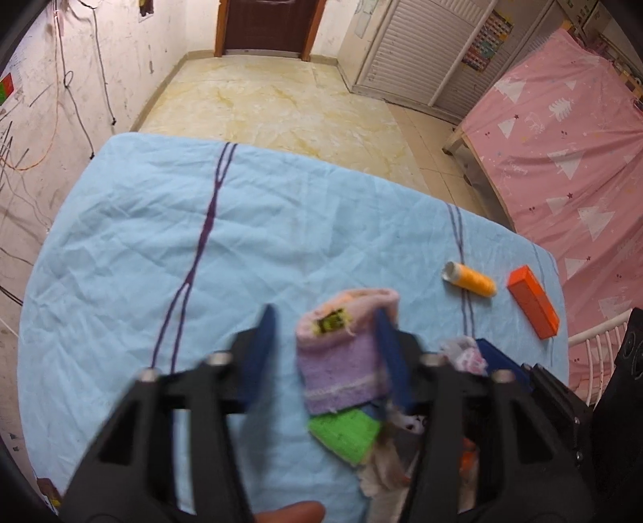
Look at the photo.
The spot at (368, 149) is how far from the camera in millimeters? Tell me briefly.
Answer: Around 1393 millimetres.
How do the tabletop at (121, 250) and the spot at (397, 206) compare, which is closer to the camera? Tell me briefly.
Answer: The tabletop at (121, 250) is nearer the lens.
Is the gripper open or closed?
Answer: It is open.
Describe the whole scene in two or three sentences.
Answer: A black two-jawed gripper reaches over a surface covered with a light blue cloth with dark stripes, where a pile of colourful fabric pieces lies near an orange cylinder and an orange-red block. A fingertip shows at the bottom edge. Behind are a tiled floor, a dark door, a scuffed white wall with hanging cables, and a bed with a pink patterned cover.
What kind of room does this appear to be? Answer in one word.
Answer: Bedroom
